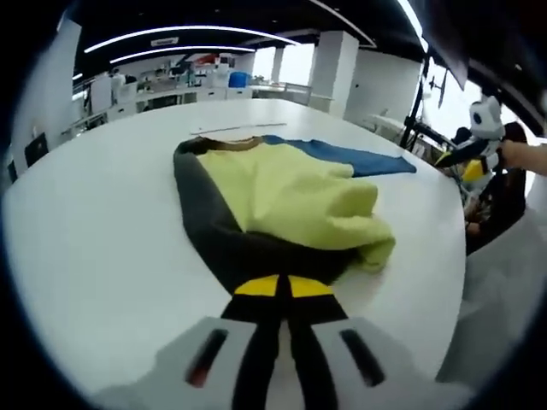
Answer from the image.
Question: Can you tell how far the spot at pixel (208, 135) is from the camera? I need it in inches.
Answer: 15.1

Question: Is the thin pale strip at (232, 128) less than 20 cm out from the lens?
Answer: nope

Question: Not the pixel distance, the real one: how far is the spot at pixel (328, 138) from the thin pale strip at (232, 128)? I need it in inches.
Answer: 10.4

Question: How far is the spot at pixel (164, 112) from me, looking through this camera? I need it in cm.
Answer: 60.4

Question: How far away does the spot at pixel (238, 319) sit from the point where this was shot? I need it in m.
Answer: 0.064

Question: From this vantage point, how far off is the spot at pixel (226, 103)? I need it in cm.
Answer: 77.1

